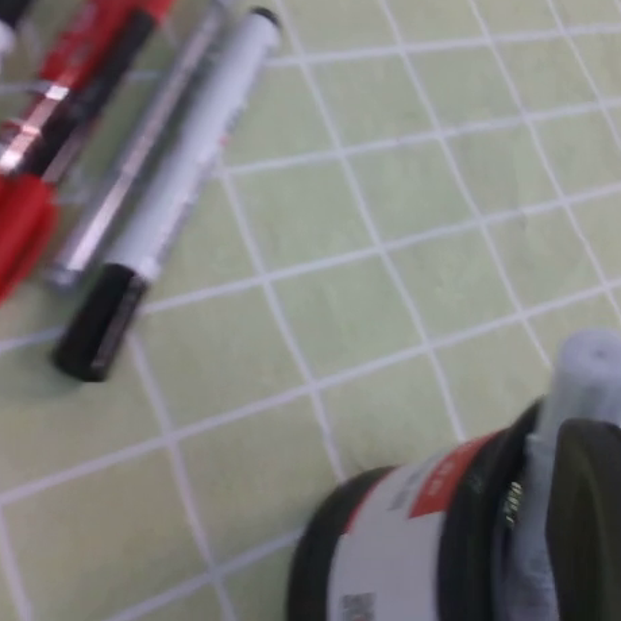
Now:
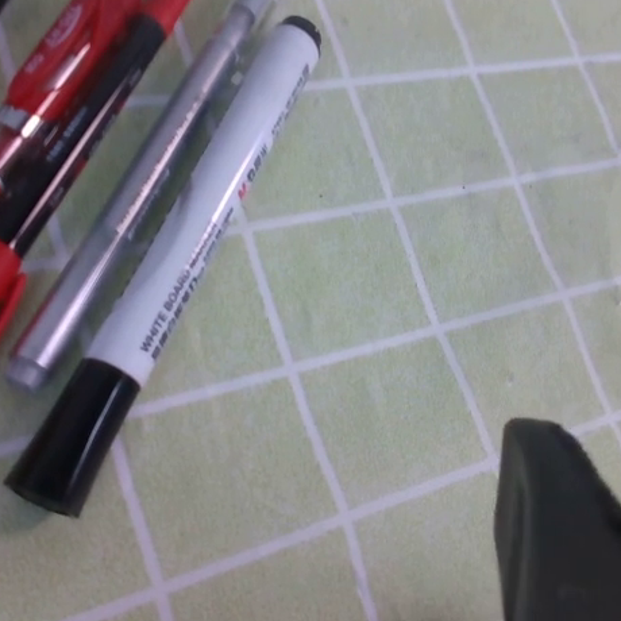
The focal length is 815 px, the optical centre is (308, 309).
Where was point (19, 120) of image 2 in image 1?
[48, 89]
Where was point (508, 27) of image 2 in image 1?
[429, 13]
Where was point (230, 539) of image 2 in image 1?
[223, 400]
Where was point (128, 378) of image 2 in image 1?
[141, 278]
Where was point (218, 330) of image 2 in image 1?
[206, 248]
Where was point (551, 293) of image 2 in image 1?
[470, 220]
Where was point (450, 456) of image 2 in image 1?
[392, 344]
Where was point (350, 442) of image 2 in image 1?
[313, 332]
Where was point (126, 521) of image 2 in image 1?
[144, 386]
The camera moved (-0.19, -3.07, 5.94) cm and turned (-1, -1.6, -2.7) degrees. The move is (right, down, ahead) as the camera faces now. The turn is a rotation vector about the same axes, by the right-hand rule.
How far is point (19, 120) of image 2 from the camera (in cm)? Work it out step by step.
Match in image 1: (48, 89)
Lens distortion: small
Corrected for the turn = (48, 89) rotated by (1, 1.6, 2.7) degrees = (83, 64)
Shift in x = 83 − 19 = 64 px
Pixels from centre = 83 − 308 = -225 px
Depth = (focal length × move right − pixels from centre × move ahead) ÷ shift = (815 × (-0.19) − (-225) × 5.94) ÷ 64 = (-154.85 − (-1336.5)) ÷ 64 = 1181.65 ÷ 64 = 18.5 cm
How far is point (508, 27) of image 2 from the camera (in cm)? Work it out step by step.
Match in image 1: (429, 13)
Lens distortion: small
Corrected for the turn = (429, 13) rotated by (1, 1.6, 2.7) degrees = (468, 2)
Shift in x = 468 − 508 = -40 px
Pixels from centre = 468 − 308 = 160 px
Depth = (focal length × move right − pixels from centre × move ahead) ÷ shift = (815 × (-0.19) − 160 × 5.94) ÷ (-40) = (-154.85 − 950.4) ÷ (-40) = -1105.25 ÷ (-40) = 27.6 cm
